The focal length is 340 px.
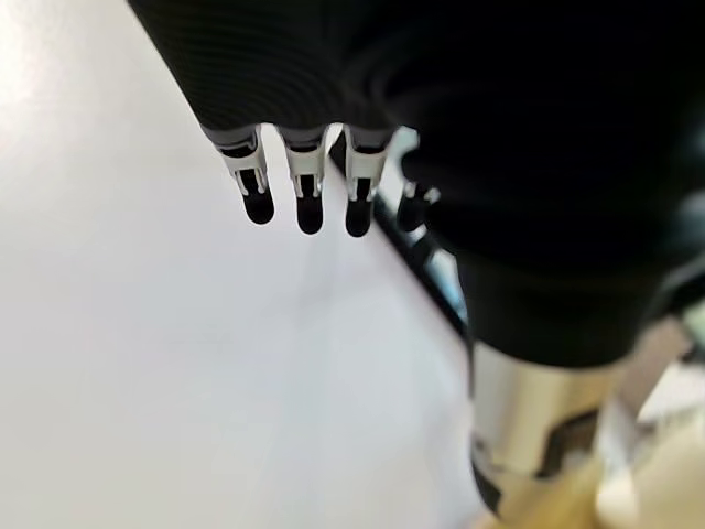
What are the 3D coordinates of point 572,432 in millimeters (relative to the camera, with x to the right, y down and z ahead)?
(53, 37, 89)

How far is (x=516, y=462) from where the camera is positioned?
10.3 cm

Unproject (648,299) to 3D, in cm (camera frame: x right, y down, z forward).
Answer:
(4.9, 0.2, 6.0)

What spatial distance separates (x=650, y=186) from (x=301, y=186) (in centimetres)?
15.2

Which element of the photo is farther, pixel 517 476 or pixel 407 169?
pixel 517 476

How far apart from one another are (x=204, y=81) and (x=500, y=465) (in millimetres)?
129

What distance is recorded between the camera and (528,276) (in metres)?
0.061

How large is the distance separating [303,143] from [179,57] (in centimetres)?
7.5

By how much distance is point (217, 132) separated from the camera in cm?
10.3

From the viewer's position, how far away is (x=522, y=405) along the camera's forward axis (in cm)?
8.6

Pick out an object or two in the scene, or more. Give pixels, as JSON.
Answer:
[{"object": "white wall", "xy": [133, 363]}]

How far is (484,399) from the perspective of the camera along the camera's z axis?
93 mm

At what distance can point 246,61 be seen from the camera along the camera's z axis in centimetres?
6.6

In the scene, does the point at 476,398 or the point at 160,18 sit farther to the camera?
the point at 476,398

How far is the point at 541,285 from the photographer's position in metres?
0.061

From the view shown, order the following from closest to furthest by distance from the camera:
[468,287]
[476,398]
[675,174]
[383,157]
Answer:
[675,174] < [468,287] < [476,398] < [383,157]

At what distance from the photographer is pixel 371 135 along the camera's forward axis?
0.382 feet

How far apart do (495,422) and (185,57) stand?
112mm
